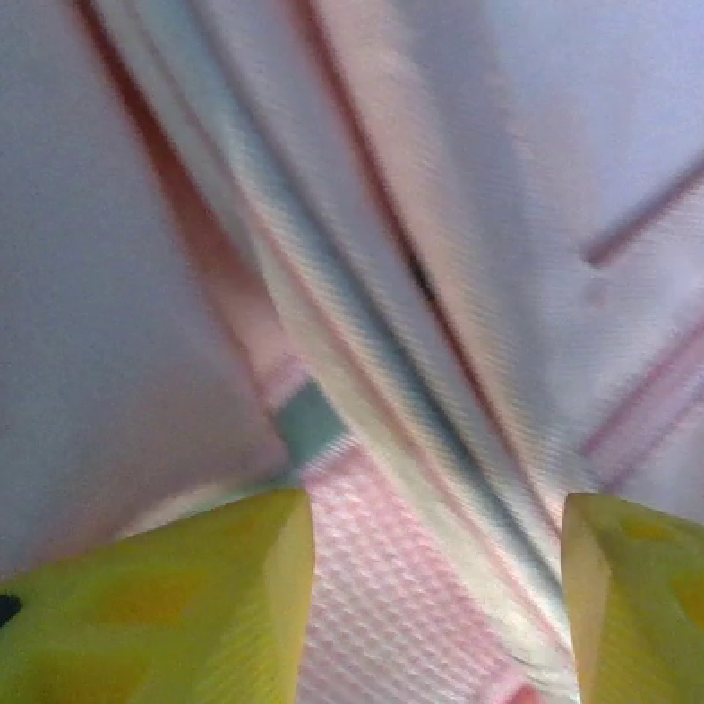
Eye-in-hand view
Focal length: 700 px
### What's the along-axis gap between the gripper tips and the large soft pink backpack at pixel column 445, row 185 (metres)?
0.025 metres

### need to line up on the large soft pink backpack at pixel column 445, row 185, how much each way
[metres]
right by 0.001 metres, up by 0.040 metres

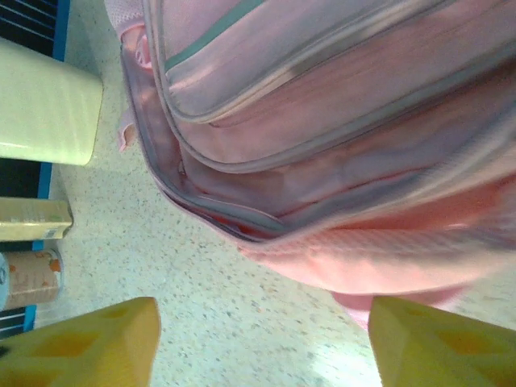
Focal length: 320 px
### What's the along-axis gap between the gripper tips and the backpack at pixel column 335, row 133 (metres)?
0.080 metres

### need to line up on the backpack at pixel column 335, row 133, how much each way
[metres]
right by 0.035 metres, up by 0.033 metres

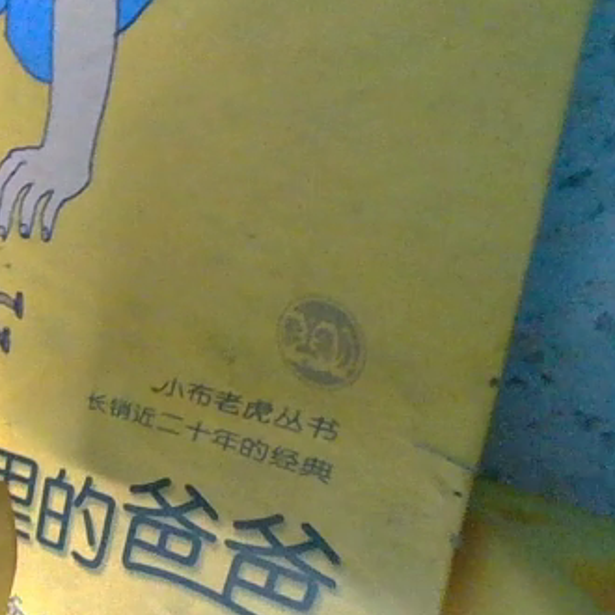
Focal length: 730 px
### What's the along-axis gap between the gripper tips and the yellow book at pixel column 123, row 200 (metres)?
0.015 metres

### need to line up on the yellow book at pixel column 123, row 200, how much each way
[metres]
left by 0.011 metres, up by 0.038 metres

